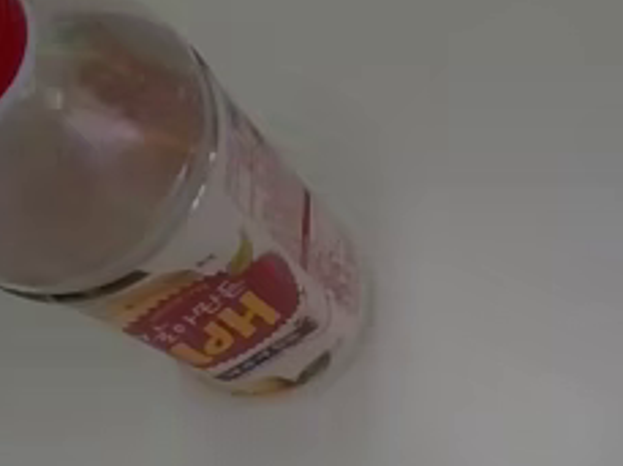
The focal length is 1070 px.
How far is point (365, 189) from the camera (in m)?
0.372
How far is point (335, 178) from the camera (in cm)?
37.6
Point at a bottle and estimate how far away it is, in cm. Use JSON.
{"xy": [104, 159], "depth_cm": 20.6}
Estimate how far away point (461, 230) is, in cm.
36.0
